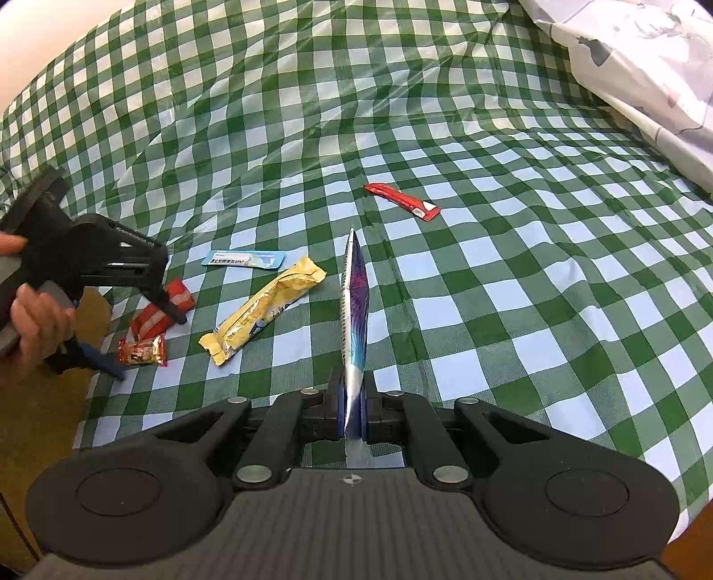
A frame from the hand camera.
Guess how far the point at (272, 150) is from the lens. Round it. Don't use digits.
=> forty-five centimetres
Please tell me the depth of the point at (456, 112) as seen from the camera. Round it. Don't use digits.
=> forty-six centimetres
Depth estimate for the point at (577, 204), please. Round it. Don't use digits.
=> thirty centimetres
